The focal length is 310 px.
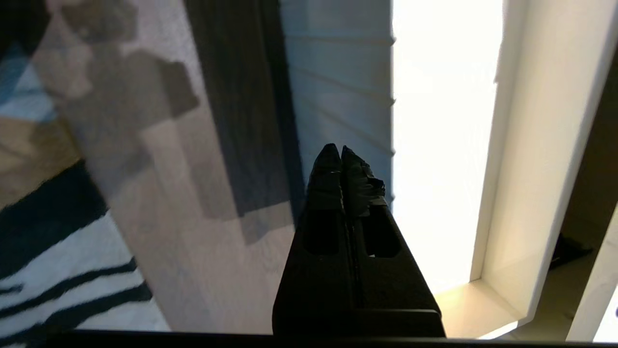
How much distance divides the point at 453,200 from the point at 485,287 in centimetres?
15.3

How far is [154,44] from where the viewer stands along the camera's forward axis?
431mm

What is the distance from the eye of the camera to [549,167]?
0.278 meters

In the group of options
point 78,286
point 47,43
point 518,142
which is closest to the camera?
point 518,142

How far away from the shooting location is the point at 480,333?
1.158 ft

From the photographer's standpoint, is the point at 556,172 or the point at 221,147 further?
the point at 221,147

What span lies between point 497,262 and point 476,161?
14.3 centimetres

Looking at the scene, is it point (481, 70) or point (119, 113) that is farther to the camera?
point (119, 113)

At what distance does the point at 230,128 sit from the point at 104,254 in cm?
30.1

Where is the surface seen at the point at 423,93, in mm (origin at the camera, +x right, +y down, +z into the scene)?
(91, -66, 247)

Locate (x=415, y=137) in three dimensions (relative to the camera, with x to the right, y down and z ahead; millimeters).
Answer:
(90, -32, 262)

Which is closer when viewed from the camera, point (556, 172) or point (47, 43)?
point (556, 172)

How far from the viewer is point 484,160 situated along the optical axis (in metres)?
0.314

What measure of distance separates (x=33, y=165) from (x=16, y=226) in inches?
4.05

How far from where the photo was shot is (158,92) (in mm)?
456

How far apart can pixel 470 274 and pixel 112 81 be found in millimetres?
549

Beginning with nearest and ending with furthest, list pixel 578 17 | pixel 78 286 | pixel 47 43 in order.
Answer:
pixel 578 17, pixel 47 43, pixel 78 286

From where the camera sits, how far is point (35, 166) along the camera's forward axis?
1.432 feet

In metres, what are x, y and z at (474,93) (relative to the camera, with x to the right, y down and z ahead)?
(0.145, -0.072, 0.270)

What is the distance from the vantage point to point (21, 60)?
1.280ft

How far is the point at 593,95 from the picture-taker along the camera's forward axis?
235 mm

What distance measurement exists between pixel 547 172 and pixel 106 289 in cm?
66.3

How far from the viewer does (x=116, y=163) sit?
1.551ft
